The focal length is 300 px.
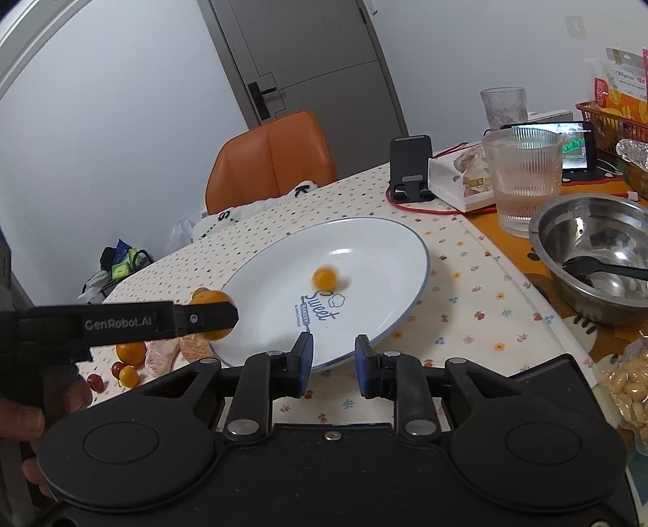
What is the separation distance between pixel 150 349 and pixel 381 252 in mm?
279

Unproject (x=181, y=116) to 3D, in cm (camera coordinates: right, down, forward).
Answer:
(-89.6, -89.9, 146.6)

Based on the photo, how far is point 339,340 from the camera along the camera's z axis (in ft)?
0.787

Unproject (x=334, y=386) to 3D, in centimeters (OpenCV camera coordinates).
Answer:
(0.1, 8.7, 21.0)

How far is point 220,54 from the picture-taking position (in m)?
1.315

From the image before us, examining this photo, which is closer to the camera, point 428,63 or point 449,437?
point 449,437

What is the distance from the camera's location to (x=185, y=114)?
1466 mm

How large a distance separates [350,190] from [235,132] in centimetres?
138.4

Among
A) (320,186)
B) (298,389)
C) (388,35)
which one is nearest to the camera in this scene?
(298,389)

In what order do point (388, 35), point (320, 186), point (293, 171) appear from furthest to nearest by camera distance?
point (388, 35)
point (293, 171)
point (320, 186)

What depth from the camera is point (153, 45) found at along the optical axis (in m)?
1.191

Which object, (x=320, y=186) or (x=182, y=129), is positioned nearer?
(x=320, y=186)

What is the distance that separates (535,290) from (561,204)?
0.087 m

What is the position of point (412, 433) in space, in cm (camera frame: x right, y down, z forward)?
(1.6, 3.4, 5.5)

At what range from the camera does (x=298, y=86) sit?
4.910ft

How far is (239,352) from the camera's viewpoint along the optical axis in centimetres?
24.0

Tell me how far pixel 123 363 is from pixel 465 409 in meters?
0.377

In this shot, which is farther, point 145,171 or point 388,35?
point 145,171

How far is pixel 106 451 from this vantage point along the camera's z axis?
3.8 cm

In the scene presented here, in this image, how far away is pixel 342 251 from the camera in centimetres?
33.1

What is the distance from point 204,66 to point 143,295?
1.535 metres

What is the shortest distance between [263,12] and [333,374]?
1.873 m

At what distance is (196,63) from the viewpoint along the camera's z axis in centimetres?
132.3
